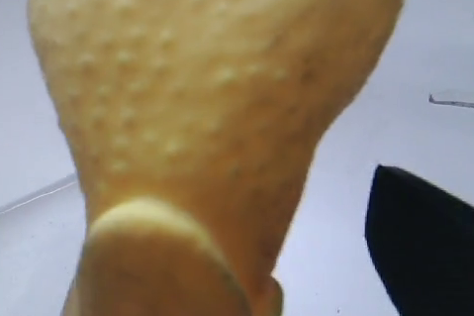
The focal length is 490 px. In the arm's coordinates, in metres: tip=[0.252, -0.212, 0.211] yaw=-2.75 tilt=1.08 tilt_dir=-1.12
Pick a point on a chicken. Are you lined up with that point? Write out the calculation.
Chicken: pixel (206, 85)
Where the gripper would land if lowered straight down: (182, 221)
Offset right in the picture ≈ 0.009 m
Offset up in the picture ≈ -0.003 m
Picture right, in the arm's axes = (cos(yaw), sin(yaw)) = (cos(-2.75), sin(-2.75)) = (-0.924, -0.382)
Picture up, in the arm's axes = (-sin(yaw), cos(yaw)) = (0.382, -0.924)
Move = offset right × picture right + offset up × picture up = 0.009 × (-0.924, -0.382) + (-0.003) × (0.382, -0.924) = (-0.009, -0.001) m
New position = tip + move = (0.252, -0.212) + (-0.009, -0.001) = (0.243, -0.213) m
Distance to move = √((-0.009)² + (-0.001)²) = 0.009 m
Lined up (within 0.02 m)? 0.009 < 0.02, so yes
